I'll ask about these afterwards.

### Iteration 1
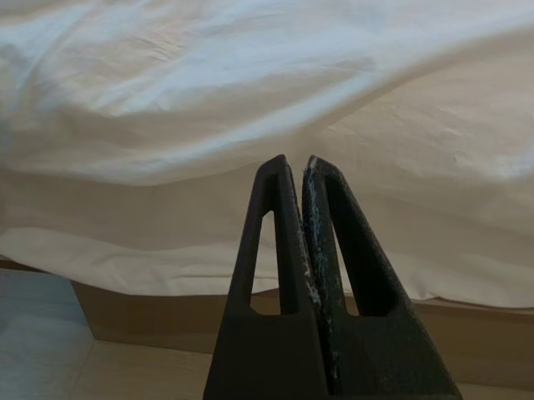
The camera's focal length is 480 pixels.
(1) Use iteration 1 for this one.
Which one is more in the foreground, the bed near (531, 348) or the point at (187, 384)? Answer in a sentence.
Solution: Looking at the bed near (531, 348) and the point at (187, 384), what sits nearer the lens is the bed near (531, 348).

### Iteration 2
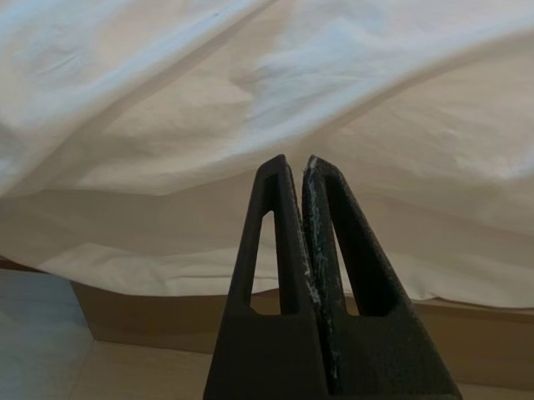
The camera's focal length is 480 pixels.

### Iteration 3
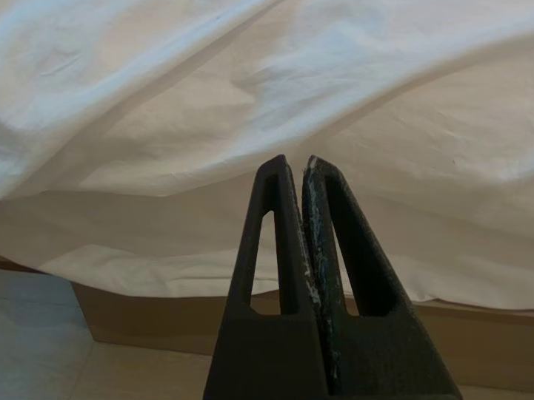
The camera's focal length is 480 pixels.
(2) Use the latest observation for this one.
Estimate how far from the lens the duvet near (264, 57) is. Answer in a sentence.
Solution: The camera sees the duvet near (264, 57) at a depth of 14.0 inches.
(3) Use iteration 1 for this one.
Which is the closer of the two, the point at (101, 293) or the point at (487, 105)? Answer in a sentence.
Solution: Between the point at (101, 293) and the point at (487, 105), the one more in the foreground is the point at (487, 105).
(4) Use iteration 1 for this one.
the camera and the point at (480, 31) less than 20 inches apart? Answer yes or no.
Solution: yes
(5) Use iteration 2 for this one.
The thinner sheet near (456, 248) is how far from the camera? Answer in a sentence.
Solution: The thinner sheet near (456, 248) has a depth from the camera of 17.5 inches.
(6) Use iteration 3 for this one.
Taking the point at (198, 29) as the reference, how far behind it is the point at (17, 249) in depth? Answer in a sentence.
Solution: The distance from the camera to the point at (17, 249) exceeds that to the point at (198, 29) by 7.5 inches.
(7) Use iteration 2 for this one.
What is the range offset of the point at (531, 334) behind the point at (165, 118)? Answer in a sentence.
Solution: Seen from the camera, the point at (531, 334) lies further off than the point at (165, 118) by about 9.3 inches.
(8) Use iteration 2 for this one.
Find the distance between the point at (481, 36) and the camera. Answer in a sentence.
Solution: The range from the camera to the point at (481, 36) is 12.4 inches.
